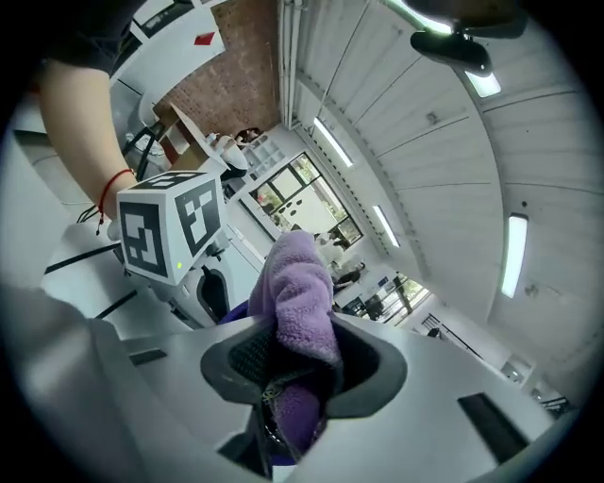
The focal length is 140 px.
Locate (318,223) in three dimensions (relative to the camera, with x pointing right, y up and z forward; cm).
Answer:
(42.7, 62.9, 463.3)

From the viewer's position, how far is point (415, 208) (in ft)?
7.33

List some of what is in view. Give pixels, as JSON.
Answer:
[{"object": "purple cloth", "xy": [302, 284]}]

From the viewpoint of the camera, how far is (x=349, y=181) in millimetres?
3850

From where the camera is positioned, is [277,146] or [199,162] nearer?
[199,162]

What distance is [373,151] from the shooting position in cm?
220.7

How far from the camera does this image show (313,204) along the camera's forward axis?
4487 mm

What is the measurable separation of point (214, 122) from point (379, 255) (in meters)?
5.89

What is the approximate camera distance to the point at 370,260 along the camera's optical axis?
15.240 feet

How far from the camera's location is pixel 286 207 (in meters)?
4.42

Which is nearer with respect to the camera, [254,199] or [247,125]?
[247,125]

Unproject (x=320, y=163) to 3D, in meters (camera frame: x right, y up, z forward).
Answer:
(0.451, 2.393, 3.992)

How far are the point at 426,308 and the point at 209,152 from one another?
32.174 ft

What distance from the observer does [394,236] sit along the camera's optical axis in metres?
2.96

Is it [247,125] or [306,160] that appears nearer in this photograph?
[247,125]

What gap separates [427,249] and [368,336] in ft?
12.06

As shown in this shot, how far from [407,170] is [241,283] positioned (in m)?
2.67

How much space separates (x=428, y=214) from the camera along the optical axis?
201.7cm
